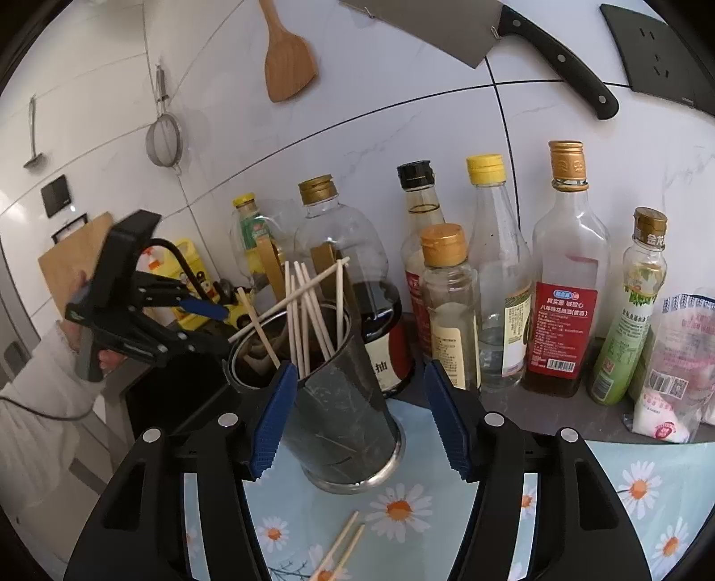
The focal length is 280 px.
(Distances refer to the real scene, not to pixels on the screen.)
| direct distance the point at x=401, y=355–the point at x=138, y=298 | 30 cm |
| black utensil holder (x, y) | x=344, y=402 |
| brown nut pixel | not in this picture |
